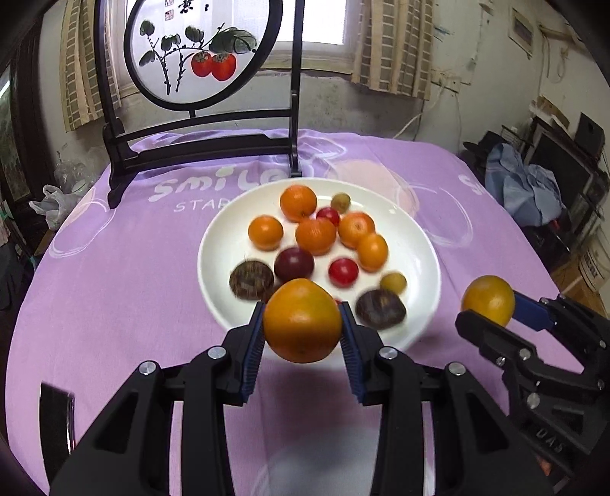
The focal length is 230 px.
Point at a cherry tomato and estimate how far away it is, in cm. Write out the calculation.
Position in the image: (344, 271)
Endpoints: (328, 272), (358, 272)
Span in the image = 358 - 328 = 30 px
True span ≈ 2.9 cm
Depth = focal length · true span / span in the image = 230 · 2.9 / 30 = 22.2 cm
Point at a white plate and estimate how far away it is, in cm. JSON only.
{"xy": [225, 247], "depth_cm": 25.3}
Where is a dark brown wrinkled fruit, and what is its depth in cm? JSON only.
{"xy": [380, 309], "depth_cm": 19.3}
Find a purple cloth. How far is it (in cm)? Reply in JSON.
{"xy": [113, 298], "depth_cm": 20.5}
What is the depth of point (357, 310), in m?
0.199
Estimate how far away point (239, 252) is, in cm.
25.8
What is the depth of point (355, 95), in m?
0.832
